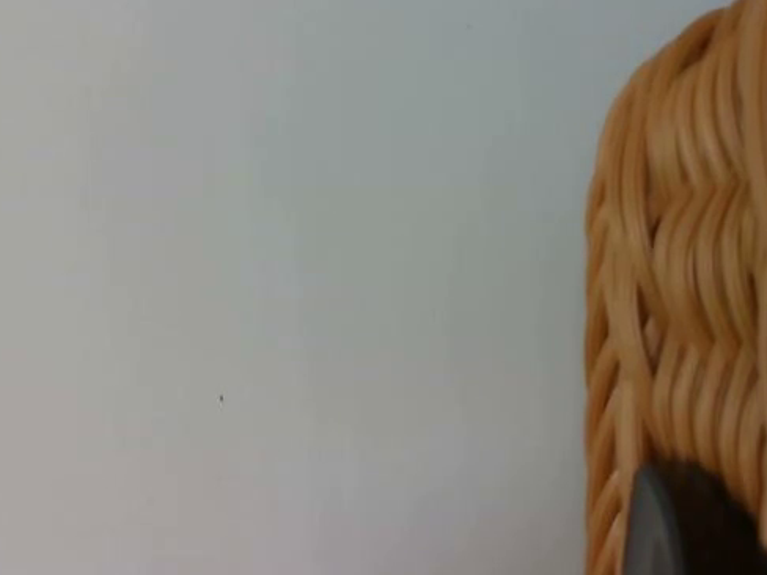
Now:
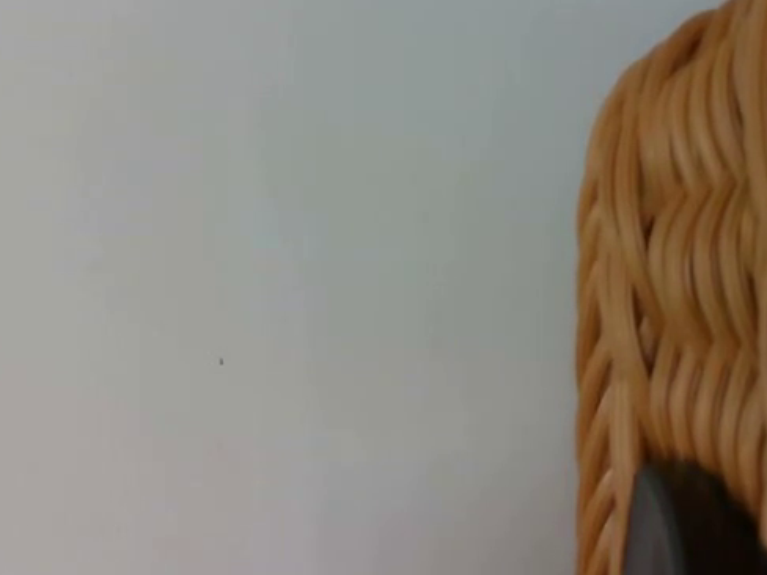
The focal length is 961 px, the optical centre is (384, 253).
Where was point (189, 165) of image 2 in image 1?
[203, 203]
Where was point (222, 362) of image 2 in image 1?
[229, 398]
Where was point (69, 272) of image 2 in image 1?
[83, 306]
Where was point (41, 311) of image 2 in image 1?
[53, 344]
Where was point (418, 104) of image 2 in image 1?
[428, 148]
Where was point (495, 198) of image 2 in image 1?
[502, 242]
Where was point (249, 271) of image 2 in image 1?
[258, 308]
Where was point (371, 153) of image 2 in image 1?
[381, 194]
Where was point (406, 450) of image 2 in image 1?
[408, 490]
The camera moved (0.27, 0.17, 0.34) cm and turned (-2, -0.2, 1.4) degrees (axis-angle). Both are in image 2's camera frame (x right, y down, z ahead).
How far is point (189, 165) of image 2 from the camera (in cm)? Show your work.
In image 1: (203, 203)
Lens distortion: small
Without the rotation = (203, 203) rotated by (2, 0.2, -1.4) degrees = (204, 174)
Parallax in x = 204 - 189 = 15 px
Pixels from centre = 204 - 384 = -180 px
Depth = (focal length * move right - pixels from centre * move ahead) / parallax = (961 * 0.27 - (-180) * 0.34) / 15 = (259.47 - (-61.2)) / 15 = 320.67 / 15 = 21.4 cm
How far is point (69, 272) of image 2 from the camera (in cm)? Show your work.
In image 1: (83, 306)
Lens distortion: small
Without the rotation = (83, 306) rotated by (2, 0.2, -1.4) degrees = (88, 280)
Parallax in x = 88 - 69 = 19 px
Pixels from centre = 88 - 384 = -296 px
Depth = (focal length * move right - pixels from centre * move ahead) / parallax = (961 * 0.27 - (-296) * 0.34) / 19 = (259.47 - (-100.64)) / 19 = 360.11 / 19 = 19.0 cm
